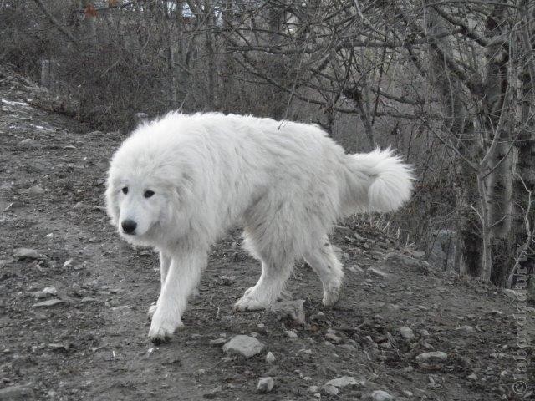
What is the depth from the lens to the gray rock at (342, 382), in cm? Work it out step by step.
Edge pixels: (326, 385), (362, 380)
Real size across the view ~ 21.4 cm
Size in the image = sqrt((362 - 326)**2 + (385 - 380)**2) = 36 px
Focal length ~ 610 px
Distance = focal length * real size / size in the image = 610 * 21.4 / 36 = 362.6 cm
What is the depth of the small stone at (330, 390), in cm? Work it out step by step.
Edge pixels: (323, 386), (338, 393)
Real size across the view ~ 9.3 cm
Size in the image = sqrt((338 - 323)**2 + (393 - 386)**2) = 17 px
Distance = focal length * real size / size in the image = 610 * 9.3 / 17 = 333.7 cm
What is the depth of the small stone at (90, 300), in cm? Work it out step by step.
Edge pixels: (80, 301), (98, 300)
Real size across the view ~ 13.1 cm
Size in the image = sqrt((98 - 80)**2 + (301 - 300)**2) = 18 px
Distance = focal length * real size / size in the image = 610 * 13.1 / 18 = 443.9 cm
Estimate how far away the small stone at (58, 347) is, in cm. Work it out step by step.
Edge pixels: (47, 345), (69, 347)
Real size across the view ~ 13.7 cm
Size in the image = sqrt((69 - 47)**2 + (347 - 345)**2) = 22 px
Distance = focal length * real size / size in the image = 610 * 13.7 / 22 = 379.9 cm
